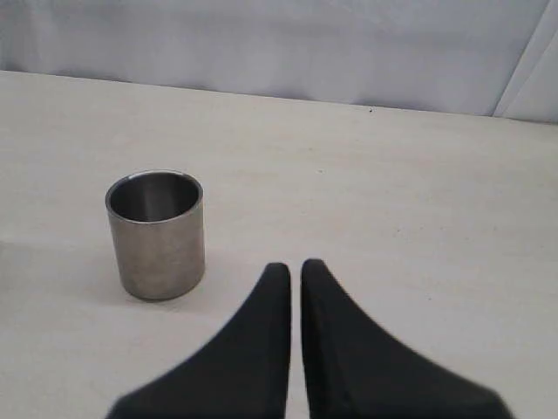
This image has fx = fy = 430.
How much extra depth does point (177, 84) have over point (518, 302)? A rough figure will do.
333 mm.
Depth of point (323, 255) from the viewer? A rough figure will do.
410 mm.
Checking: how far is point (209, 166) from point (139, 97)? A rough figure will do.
219 mm.
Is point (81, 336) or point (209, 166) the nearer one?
Point (81, 336).
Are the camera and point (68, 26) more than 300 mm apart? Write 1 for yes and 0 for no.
1
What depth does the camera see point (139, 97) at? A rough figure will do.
658 mm.
